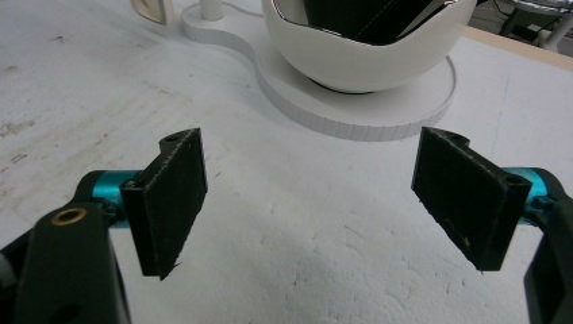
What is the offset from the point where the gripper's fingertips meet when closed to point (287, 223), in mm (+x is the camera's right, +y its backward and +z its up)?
(-8, -54, -29)

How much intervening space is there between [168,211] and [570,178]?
25.3 cm

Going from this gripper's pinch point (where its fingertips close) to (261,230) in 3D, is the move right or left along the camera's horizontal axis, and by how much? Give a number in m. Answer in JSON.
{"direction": "left", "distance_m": 0.023}

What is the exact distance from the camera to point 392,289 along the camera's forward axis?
147mm

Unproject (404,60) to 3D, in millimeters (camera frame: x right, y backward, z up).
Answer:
(66, -162, 56)

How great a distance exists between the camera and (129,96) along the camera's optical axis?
225 millimetres

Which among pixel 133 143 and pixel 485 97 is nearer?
pixel 133 143

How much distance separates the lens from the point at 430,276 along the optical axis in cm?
15.2

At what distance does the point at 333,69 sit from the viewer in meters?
0.176

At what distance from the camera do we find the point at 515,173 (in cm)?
7.9

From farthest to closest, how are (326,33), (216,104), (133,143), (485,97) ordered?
1. (485,97)
2. (216,104)
3. (133,143)
4. (326,33)

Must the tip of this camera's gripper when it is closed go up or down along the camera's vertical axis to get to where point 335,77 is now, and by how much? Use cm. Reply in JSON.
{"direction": "up", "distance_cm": 5.9}

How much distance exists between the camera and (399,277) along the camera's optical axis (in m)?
0.151

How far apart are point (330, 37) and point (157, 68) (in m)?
0.161

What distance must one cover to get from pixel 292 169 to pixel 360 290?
81mm

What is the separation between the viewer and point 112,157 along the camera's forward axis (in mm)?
189

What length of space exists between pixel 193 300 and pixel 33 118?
0.589 feet

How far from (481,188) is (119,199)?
0.313ft

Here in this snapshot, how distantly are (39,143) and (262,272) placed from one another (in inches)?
6.76

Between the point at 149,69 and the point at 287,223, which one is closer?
the point at 287,223

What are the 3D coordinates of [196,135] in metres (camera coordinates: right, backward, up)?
(-0.031, -0.103, 0.009)

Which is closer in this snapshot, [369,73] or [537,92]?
[369,73]

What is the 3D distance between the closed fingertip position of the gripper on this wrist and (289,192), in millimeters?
69

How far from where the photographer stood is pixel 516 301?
146 millimetres

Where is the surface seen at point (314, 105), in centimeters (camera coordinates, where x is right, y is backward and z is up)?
(2.0, -20.9, 4.0)

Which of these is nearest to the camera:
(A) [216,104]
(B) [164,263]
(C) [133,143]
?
(B) [164,263]

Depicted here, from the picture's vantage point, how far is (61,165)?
18.4 centimetres
